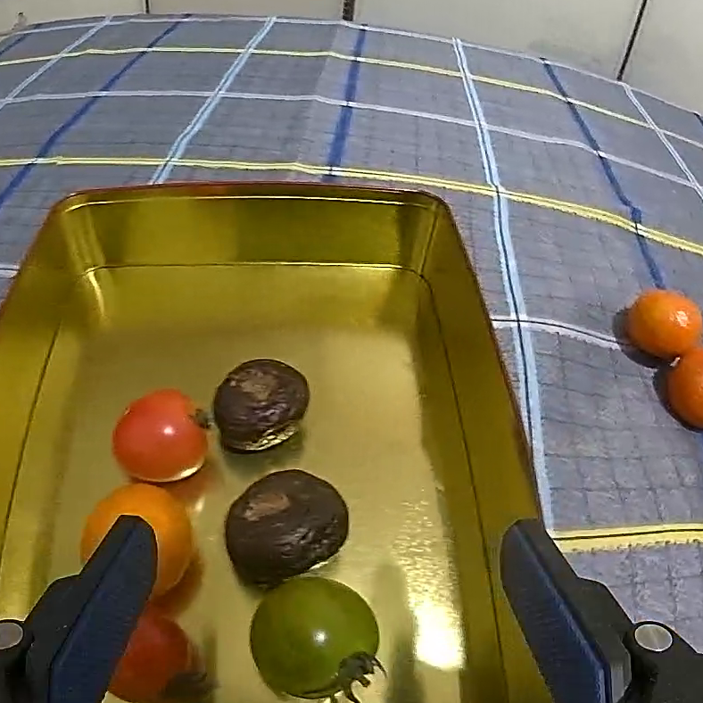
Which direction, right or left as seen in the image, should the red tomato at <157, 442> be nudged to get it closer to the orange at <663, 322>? right
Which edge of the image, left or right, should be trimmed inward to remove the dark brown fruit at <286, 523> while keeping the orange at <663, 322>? left
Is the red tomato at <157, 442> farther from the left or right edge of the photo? right
